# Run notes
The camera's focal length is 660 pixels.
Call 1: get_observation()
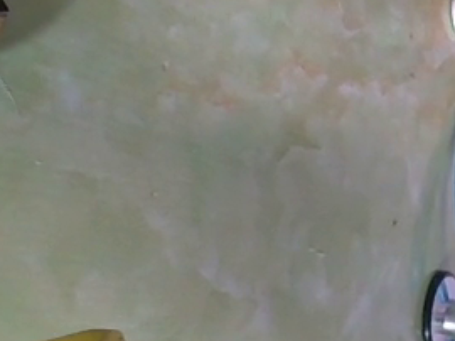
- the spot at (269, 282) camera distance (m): 0.22
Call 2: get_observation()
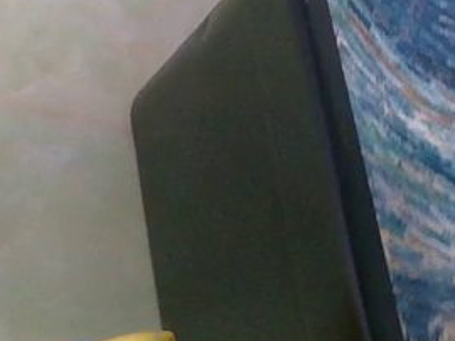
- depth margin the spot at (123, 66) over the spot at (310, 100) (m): 0.08
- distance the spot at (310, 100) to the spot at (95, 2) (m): 0.10
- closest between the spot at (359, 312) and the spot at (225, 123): spot at (359, 312)
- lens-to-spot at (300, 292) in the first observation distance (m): 0.24
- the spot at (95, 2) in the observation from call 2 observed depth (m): 0.17
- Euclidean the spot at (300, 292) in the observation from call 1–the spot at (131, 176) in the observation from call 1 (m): 0.09
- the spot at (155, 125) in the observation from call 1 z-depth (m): 0.19
